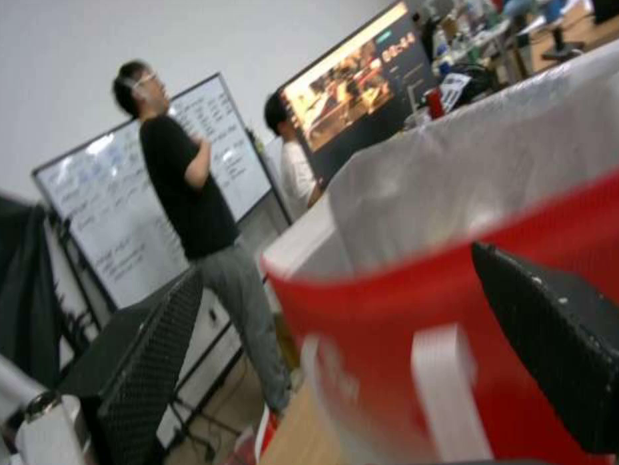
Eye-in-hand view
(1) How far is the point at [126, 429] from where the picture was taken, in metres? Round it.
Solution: 0.07m
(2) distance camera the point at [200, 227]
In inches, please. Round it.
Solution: 61in
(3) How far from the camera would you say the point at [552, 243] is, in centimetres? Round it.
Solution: 14cm
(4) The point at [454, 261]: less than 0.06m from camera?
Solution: no
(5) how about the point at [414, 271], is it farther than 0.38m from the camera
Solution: no
